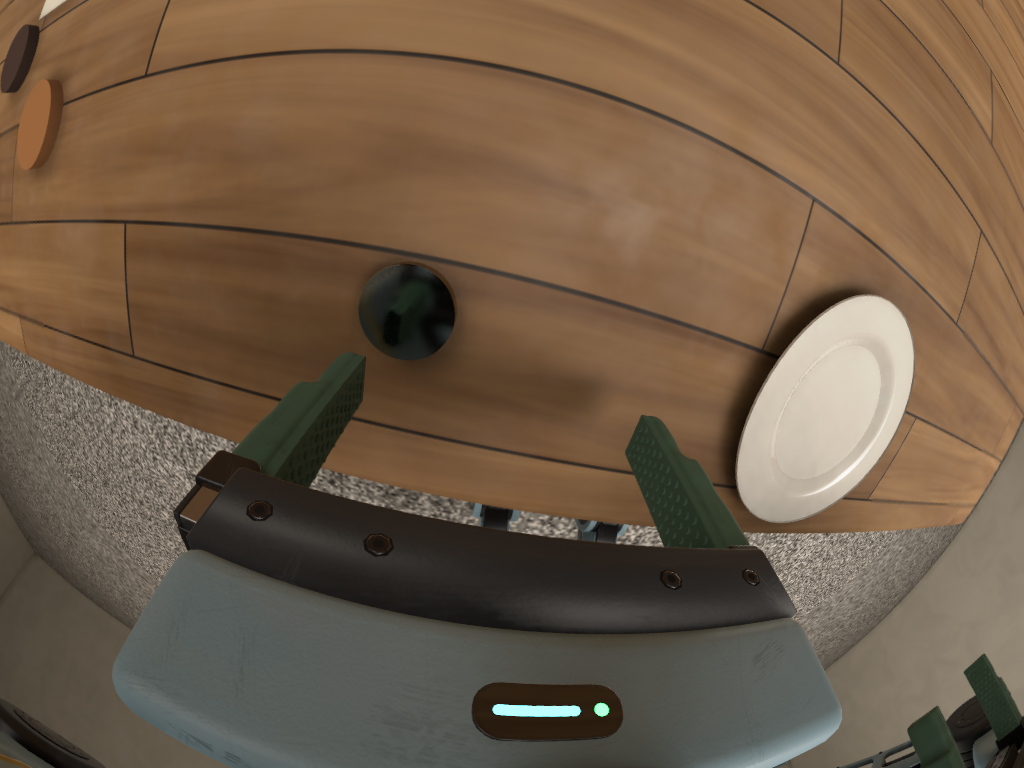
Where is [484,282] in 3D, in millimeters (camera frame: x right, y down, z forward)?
(-12, -44, 168)

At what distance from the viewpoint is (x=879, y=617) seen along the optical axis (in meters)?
2.50

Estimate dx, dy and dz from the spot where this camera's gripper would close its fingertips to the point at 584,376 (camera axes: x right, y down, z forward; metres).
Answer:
(0.038, -0.013, 0.036)

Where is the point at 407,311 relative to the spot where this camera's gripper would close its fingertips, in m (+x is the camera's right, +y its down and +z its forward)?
(-0.042, -0.041, 0.012)

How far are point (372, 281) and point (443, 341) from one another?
4.1 cm

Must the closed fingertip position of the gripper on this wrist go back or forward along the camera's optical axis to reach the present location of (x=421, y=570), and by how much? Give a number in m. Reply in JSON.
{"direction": "back", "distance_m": 0.100}

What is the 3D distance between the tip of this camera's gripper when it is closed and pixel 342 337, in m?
0.09

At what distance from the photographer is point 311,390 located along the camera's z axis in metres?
0.11

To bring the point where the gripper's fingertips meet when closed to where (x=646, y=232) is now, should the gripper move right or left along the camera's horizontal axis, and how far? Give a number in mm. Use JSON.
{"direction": "right", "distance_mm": 63}

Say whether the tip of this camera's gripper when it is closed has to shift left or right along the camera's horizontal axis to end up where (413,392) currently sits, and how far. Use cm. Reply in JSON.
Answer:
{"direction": "left", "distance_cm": 4.6}

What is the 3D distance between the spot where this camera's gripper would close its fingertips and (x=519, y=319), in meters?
0.05

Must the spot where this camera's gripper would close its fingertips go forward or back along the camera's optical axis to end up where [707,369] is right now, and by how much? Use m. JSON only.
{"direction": "forward", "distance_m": 0.036}

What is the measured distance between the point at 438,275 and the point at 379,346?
0.139ft

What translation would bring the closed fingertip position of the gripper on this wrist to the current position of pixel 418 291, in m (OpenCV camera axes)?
(-0.036, -0.049, 0.009)

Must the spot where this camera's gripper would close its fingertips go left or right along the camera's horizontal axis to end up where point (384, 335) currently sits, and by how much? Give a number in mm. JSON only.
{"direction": "left", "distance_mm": 54}

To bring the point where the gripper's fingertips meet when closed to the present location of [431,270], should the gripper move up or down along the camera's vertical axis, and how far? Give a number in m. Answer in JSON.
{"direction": "up", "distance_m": 0.058}

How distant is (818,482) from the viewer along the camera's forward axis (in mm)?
219

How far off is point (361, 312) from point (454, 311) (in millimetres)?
42

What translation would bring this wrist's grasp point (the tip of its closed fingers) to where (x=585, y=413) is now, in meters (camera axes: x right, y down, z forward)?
(0.041, 0.006, 0.045)

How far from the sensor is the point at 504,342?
181 mm
